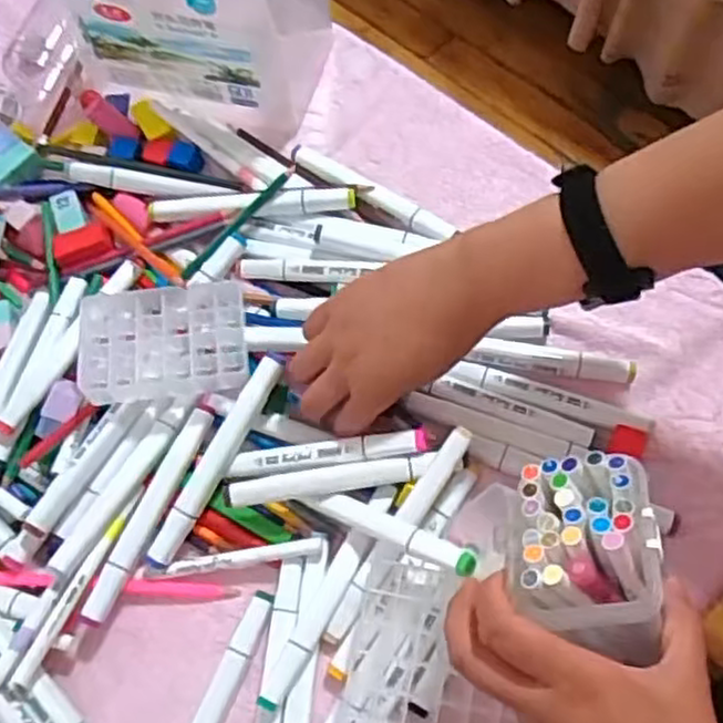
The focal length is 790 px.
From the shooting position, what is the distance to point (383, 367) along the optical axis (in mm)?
472

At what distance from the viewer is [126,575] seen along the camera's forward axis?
1.631 ft

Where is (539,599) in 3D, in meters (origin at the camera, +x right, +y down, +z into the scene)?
(0.083, 0.111, 0.361)

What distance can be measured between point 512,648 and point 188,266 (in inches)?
14.65

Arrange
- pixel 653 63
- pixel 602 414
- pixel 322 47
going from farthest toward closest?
pixel 653 63 → pixel 322 47 → pixel 602 414

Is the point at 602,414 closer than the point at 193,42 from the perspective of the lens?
Yes

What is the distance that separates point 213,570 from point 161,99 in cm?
38.4

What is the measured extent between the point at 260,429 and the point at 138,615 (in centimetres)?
14.0

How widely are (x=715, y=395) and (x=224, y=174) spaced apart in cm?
40.2

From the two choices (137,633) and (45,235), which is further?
(45,235)

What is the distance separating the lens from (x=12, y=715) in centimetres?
46.6

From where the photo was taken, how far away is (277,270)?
580 mm

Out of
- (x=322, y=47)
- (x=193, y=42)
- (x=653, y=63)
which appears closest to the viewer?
(x=193, y=42)

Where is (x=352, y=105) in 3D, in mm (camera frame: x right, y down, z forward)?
(-6, -208, 648)

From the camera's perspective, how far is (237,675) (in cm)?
47.4

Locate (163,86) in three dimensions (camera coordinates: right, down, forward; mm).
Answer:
(-156, -218, 639)

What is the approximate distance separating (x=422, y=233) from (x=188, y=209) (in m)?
0.176

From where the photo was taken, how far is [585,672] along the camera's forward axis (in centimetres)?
33.6

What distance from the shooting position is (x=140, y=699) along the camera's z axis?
1.614 feet

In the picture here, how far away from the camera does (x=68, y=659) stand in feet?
1.654

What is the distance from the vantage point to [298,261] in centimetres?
57.6

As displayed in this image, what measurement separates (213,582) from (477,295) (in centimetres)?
24.8

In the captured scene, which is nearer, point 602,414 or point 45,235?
point 602,414
